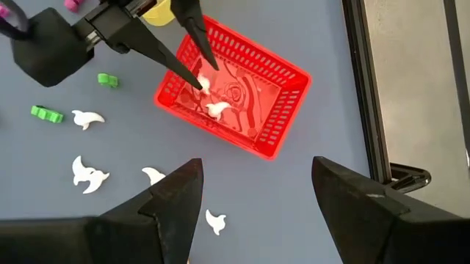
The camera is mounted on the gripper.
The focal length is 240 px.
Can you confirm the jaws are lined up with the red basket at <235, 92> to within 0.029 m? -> yes
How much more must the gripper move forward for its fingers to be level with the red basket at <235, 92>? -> 0.23 m
